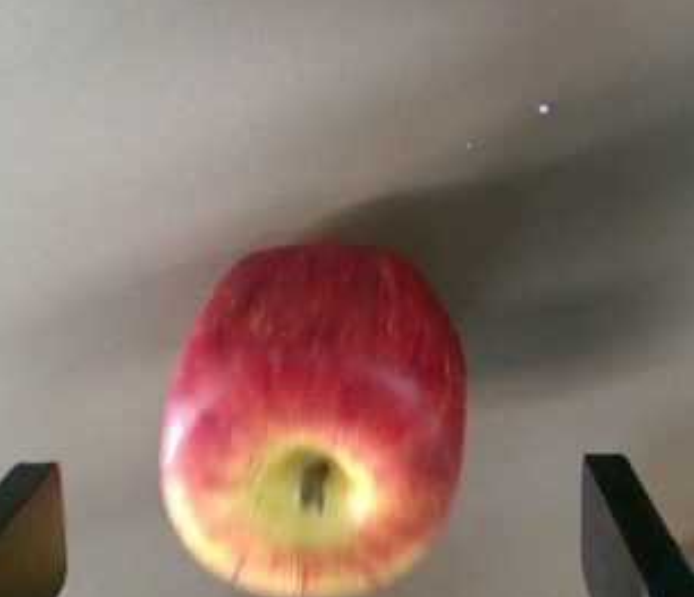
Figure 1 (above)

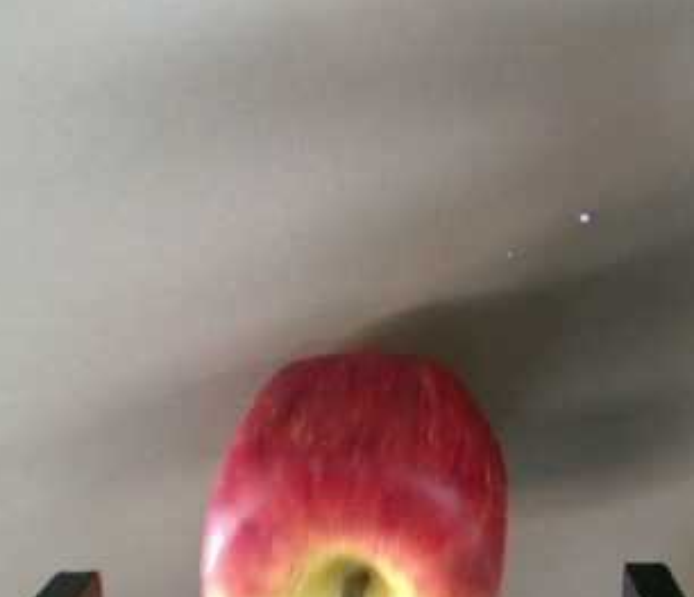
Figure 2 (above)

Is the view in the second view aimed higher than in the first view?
yes
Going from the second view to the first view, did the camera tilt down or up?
down
